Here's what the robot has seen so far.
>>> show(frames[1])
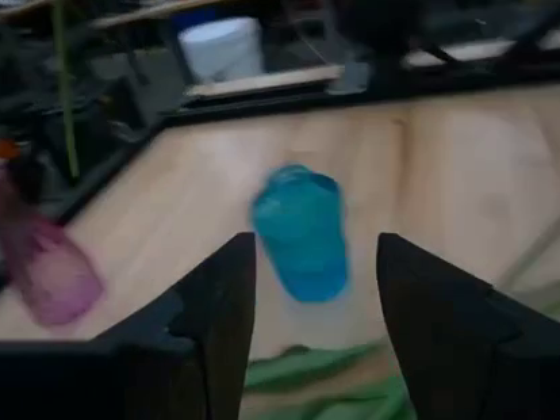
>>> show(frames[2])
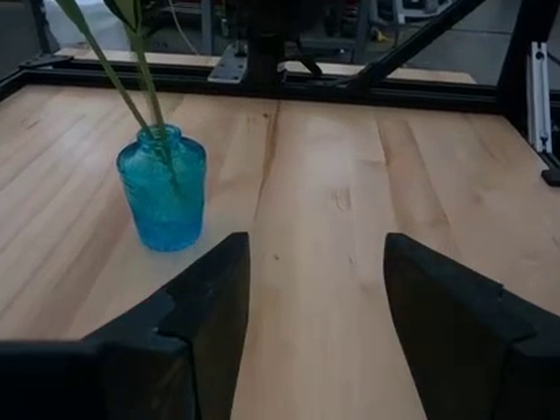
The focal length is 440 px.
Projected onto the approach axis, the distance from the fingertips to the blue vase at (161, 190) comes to 21 centimetres.
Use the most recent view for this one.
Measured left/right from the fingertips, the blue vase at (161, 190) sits 10 centimetres left.
